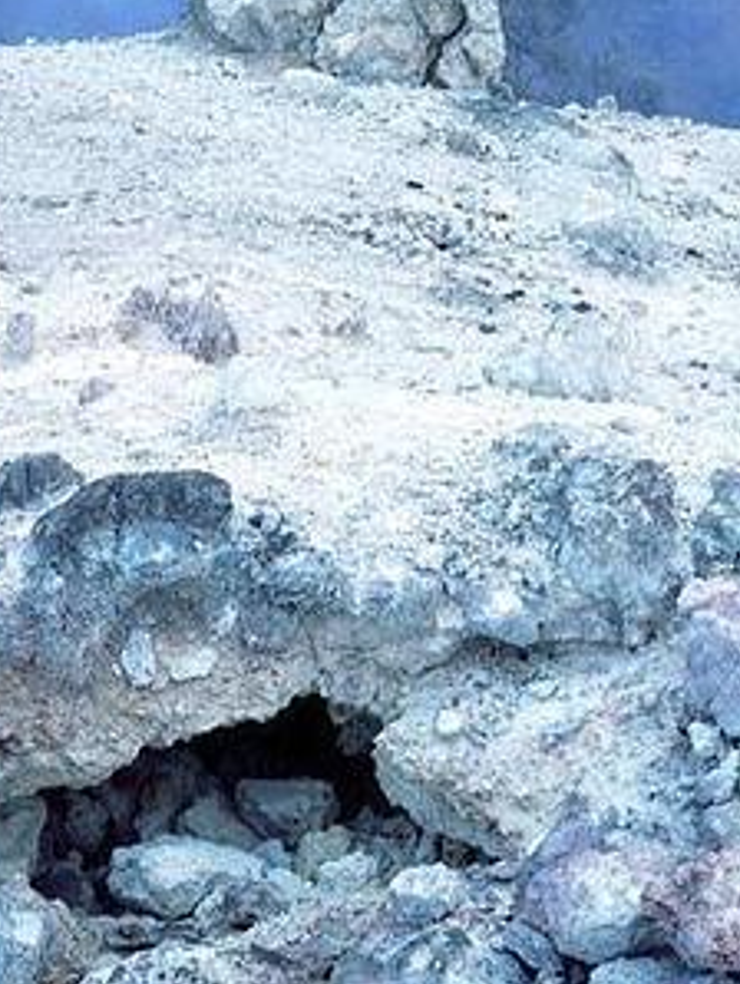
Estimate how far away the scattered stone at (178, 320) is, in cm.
509.8
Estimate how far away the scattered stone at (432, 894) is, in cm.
312.1
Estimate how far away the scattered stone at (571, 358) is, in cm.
485.5
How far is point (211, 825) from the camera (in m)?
3.914
